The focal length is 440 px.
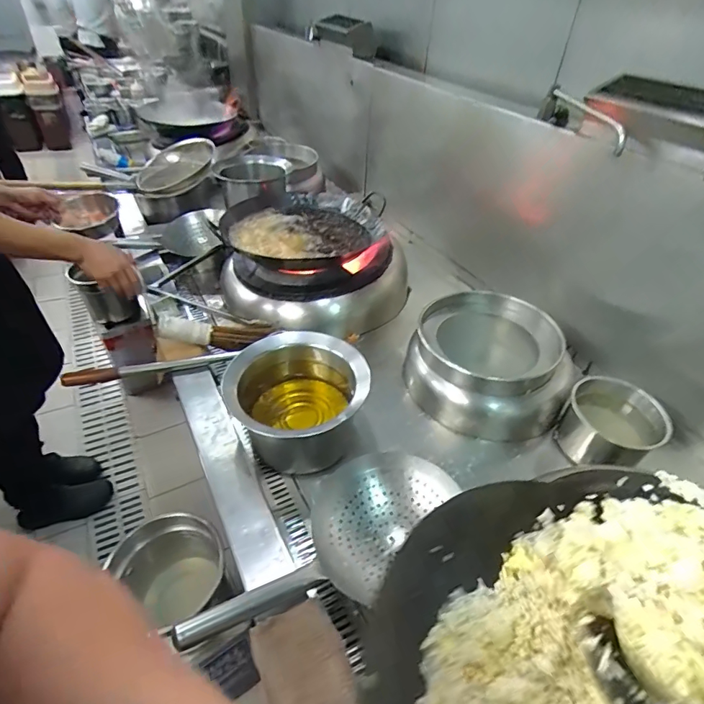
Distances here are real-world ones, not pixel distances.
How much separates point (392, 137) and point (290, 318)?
898 mm

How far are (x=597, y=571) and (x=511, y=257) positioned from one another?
39.06 inches

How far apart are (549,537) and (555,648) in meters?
0.116

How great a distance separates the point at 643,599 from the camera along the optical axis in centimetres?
40.3

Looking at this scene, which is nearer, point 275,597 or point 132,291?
point 275,597

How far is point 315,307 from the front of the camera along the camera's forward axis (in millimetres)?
1137

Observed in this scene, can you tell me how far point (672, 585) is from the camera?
1.365 feet

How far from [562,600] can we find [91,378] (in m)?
0.925

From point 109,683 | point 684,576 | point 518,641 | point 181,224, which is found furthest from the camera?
point 181,224

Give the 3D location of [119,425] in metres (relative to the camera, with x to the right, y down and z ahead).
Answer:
(-0.971, 0.306, 1.848)

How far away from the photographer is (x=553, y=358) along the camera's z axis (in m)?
0.903

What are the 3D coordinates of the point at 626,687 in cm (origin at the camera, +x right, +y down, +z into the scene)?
(21.0, 25.7, 33.8)

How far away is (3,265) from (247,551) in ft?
3.141

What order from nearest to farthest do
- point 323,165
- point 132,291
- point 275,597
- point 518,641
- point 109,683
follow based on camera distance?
point 109,683, point 518,641, point 275,597, point 132,291, point 323,165

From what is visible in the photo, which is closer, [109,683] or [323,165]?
[109,683]

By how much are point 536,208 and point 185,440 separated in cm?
149.1

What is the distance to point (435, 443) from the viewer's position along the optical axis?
0.959 meters

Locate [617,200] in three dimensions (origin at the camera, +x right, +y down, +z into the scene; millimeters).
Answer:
(570, -326, 949)

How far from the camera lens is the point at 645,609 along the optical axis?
1.297ft

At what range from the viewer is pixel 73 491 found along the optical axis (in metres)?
1.502

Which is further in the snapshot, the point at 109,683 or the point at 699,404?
the point at 699,404

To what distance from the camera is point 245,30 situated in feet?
7.396

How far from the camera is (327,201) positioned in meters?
1.334
